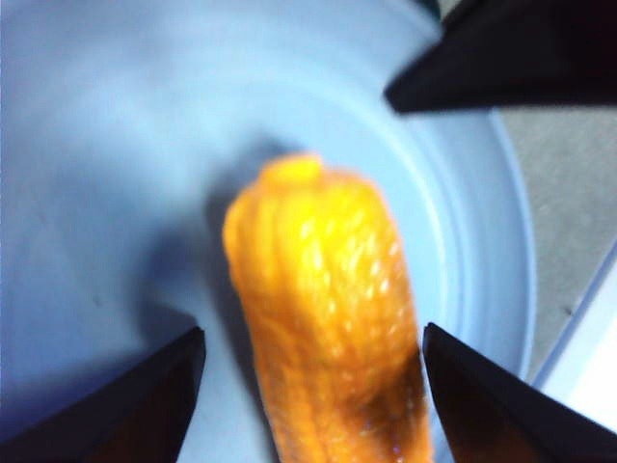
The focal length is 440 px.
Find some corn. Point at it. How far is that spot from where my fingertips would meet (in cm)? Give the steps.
Where the fingertips would meet: at (319, 337), depth ≈ 12.3 cm
Corn: at (327, 309), depth ≈ 10.6 cm
Ahead = object depth - fingertip depth = 10.6 - 12.3 = -1.7 cm
Right of the fingertips ≈ 0.2 cm
Down from the fingertips ≈ -1.1 cm
Distance = sqrt(ahead^2 + right^2 + down^2) = sqrt((-1.7)^2 + 0.2^2 + (-1.1)^2) = 2.0 cm
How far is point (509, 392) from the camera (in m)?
0.084
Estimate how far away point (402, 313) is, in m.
0.116
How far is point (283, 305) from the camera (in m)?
0.108
